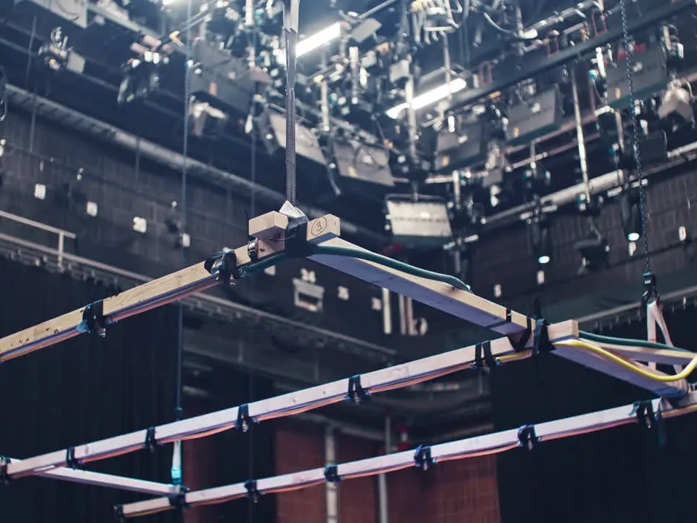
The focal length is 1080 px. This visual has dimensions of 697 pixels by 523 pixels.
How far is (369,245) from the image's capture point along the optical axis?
11.4 meters

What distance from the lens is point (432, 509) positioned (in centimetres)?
1094

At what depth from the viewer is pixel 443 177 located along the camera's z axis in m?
10.7

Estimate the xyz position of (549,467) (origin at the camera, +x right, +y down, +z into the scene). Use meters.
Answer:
(1.73, 1.78, 9.35)

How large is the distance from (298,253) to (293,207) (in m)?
0.16

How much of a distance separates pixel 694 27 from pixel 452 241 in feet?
9.39

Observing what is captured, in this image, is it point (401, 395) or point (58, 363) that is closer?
point (58, 363)

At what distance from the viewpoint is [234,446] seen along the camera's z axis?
9.19 metres

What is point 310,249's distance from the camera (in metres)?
2.92

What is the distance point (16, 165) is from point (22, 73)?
0.80 meters

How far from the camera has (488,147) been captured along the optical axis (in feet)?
32.3

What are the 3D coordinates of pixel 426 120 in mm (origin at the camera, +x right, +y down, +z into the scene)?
(773, -1399, 10685)

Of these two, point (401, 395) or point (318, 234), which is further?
point (401, 395)

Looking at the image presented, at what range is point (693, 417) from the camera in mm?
8575

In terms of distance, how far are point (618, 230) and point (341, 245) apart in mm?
7254

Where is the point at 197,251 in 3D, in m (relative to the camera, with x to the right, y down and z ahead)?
(-1.35, -0.09, 9.60)

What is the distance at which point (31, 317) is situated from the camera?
303 inches

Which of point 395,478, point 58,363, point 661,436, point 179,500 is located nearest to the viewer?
point 661,436

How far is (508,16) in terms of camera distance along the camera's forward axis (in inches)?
377

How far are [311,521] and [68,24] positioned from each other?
4996 millimetres

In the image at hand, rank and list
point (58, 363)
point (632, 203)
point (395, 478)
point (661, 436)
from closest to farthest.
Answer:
point (661, 436) < point (58, 363) < point (632, 203) < point (395, 478)

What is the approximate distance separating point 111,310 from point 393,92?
6.64m
